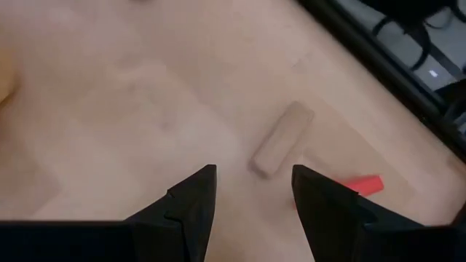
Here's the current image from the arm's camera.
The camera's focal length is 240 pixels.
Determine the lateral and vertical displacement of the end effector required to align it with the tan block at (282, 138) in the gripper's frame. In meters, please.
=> 0.036 meters right, then 0.029 meters down
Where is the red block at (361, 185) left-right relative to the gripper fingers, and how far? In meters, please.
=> 0.101 meters right
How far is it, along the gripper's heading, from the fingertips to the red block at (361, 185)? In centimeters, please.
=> 8.0 centimeters
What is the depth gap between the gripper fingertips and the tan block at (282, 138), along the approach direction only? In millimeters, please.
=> 112 millimeters
